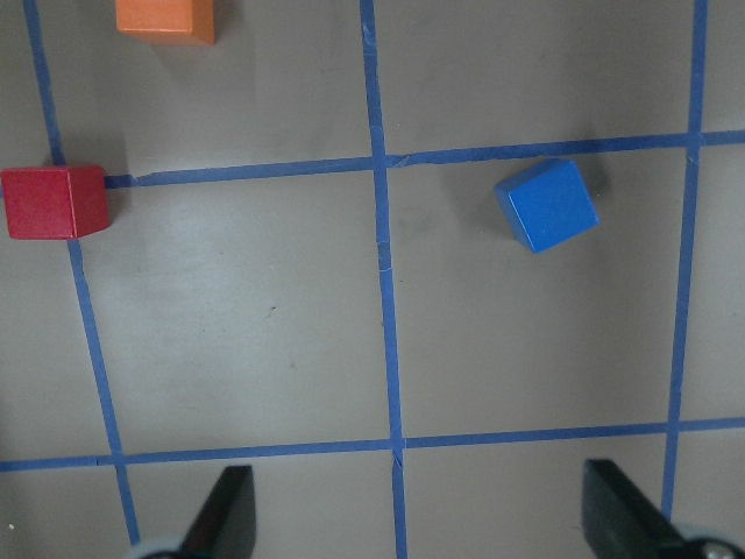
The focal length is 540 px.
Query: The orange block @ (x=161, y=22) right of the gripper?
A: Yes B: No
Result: B: No
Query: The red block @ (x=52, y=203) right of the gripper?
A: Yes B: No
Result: B: No
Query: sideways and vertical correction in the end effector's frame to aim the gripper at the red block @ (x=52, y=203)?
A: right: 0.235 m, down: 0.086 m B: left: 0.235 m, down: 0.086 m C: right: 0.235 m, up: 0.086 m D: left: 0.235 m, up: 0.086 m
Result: D: left: 0.235 m, up: 0.086 m
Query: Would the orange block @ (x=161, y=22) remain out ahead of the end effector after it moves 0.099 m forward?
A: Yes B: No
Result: A: Yes
